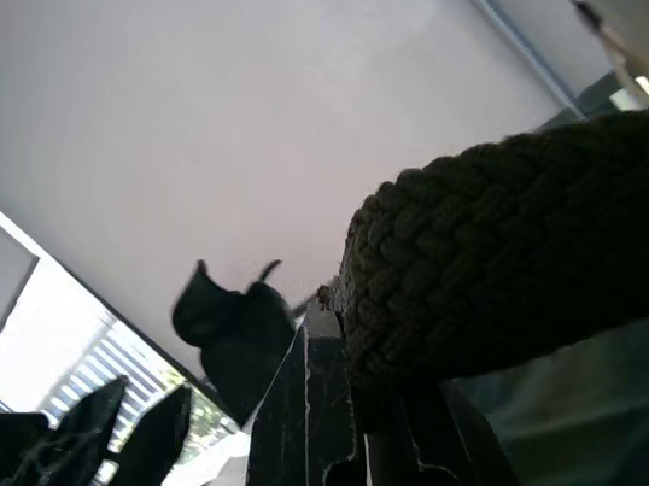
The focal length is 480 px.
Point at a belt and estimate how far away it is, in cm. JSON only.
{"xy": [513, 273], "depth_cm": 6.2}
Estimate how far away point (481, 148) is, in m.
0.07
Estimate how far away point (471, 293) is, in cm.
6.3
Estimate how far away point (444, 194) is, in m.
0.07
